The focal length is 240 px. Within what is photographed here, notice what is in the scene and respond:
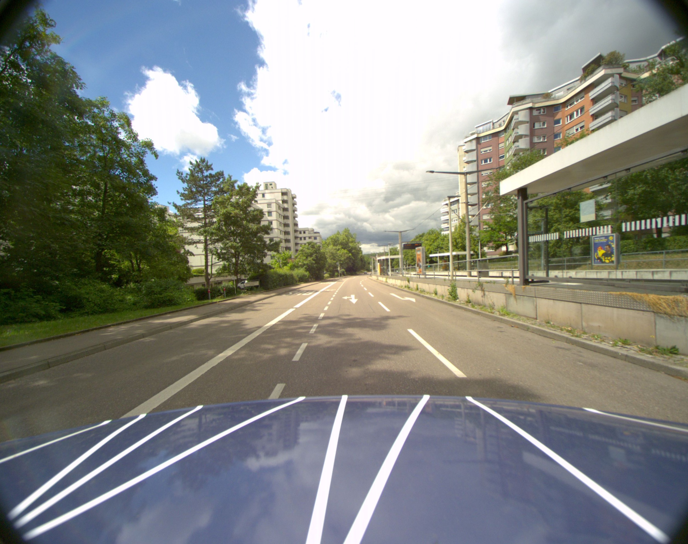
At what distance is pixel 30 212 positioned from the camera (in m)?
8.69

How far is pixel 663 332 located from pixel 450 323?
406cm

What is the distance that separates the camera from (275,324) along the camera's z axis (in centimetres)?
815

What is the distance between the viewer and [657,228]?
3.86m

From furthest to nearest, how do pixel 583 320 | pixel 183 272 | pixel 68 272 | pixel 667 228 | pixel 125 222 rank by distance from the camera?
pixel 183 272, pixel 125 222, pixel 68 272, pixel 583 320, pixel 667 228

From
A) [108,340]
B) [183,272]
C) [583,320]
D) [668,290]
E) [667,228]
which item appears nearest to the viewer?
[667,228]

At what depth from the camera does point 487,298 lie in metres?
8.47

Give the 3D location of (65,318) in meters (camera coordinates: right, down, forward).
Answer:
(-12.47, 1.93, 10.78)

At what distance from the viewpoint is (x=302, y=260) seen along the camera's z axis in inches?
1712

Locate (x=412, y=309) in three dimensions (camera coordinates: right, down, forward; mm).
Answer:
(2800, 1473, 10137)

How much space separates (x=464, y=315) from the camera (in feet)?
28.6

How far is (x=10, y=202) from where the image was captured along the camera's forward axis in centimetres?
869

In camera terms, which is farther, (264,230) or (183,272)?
(183,272)

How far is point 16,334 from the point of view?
6.91 metres

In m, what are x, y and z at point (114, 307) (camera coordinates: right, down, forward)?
(-11.86, 1.71, 12.42)

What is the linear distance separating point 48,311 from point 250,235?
12344 mm

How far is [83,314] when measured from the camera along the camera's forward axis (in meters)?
11.2

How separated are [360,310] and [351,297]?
5.35m

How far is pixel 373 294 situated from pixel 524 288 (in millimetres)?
11429

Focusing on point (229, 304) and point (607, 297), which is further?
point (229, 304)

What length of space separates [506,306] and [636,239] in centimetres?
377

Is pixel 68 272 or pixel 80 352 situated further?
pixel 68 272

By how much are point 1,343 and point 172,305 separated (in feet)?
24.0
